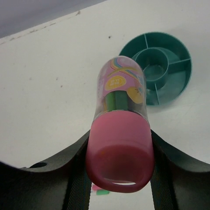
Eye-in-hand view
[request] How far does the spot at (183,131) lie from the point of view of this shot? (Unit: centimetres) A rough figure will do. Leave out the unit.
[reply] 38
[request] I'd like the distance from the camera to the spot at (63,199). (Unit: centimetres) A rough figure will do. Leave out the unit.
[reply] 8
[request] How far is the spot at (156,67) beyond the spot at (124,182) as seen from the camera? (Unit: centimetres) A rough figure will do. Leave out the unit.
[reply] 27
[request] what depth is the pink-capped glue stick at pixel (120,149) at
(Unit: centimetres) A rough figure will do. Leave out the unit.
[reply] 9
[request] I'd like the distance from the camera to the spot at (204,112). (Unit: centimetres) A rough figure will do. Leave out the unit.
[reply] 37
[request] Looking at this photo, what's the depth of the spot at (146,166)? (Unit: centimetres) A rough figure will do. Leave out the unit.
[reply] 9
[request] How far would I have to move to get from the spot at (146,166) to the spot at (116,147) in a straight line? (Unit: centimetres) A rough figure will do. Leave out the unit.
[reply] 2
